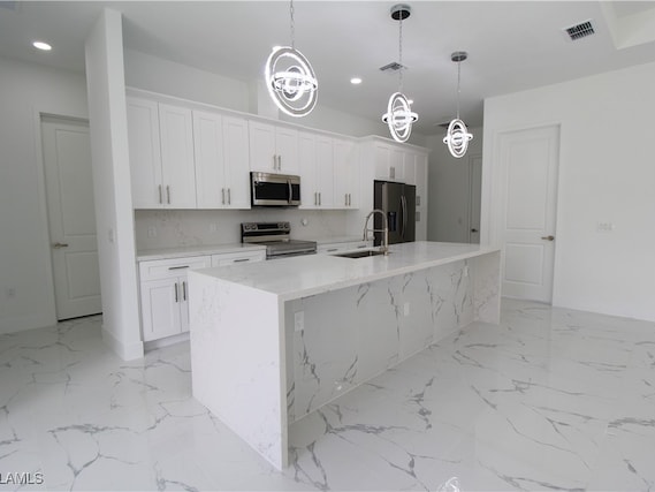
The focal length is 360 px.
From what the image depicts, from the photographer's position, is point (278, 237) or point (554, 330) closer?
point (554, 330)

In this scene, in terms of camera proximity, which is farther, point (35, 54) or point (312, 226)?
point (312, 226)

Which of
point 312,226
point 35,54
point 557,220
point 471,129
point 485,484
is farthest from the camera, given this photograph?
point 471,129

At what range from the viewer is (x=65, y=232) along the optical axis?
168 inches

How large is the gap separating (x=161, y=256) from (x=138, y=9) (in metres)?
1.98

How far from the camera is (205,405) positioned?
7.69 ft

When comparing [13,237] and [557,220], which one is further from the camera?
[557,220]

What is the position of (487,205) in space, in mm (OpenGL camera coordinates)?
(2331, 586, -5224)

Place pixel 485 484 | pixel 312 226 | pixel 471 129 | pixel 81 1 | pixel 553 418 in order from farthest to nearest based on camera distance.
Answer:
pixel 471 129 → pixel 312 226 → pixel 81 1 → pixel 553 418 → pixel 485 484

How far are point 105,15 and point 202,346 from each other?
265 cm

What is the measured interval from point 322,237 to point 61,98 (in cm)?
356

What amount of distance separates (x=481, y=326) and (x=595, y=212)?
205 centimetres

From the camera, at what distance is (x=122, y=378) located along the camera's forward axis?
9.04 feet

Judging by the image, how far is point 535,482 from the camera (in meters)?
1.65

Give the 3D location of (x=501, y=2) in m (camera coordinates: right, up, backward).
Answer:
(1.33, 1.85, -2.74)

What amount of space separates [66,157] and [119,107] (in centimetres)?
189

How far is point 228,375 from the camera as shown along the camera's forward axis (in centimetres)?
208

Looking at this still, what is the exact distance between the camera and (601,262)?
4.30m

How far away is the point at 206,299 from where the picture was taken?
2180 millimetres

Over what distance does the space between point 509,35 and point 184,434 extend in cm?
403

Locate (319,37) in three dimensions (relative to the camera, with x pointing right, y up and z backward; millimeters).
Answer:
(-73, 1894, -3278)

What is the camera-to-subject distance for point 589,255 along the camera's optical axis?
438cm

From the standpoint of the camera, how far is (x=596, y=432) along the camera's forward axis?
2.02 metres
